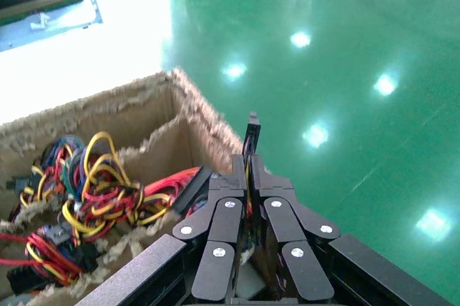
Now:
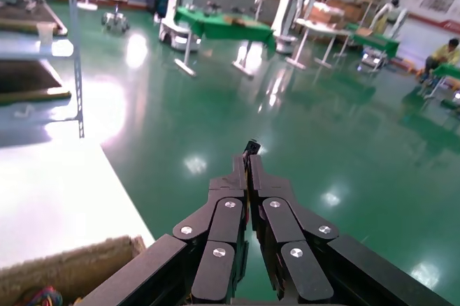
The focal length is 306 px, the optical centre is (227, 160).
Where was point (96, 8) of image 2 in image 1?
out of view
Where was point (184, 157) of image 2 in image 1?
[221, 51]
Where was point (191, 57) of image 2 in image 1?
out of view
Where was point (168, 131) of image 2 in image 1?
[198, 27]
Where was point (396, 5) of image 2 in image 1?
out of view
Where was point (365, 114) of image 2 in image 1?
out of view
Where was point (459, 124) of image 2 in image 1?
out of view
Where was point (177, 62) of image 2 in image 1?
out of view
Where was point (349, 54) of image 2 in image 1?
out of view
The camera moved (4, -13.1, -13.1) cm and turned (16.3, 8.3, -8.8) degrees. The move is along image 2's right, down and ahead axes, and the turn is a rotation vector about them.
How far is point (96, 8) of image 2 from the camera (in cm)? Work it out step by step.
Same point in image 1: out of view, so can't triangulate
Depth by eye ≈ 526.2 cm
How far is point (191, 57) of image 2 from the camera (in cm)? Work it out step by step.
Same point in image 1: out of view, so can't triangulate
Depth by eye ≈ 419.3 cm
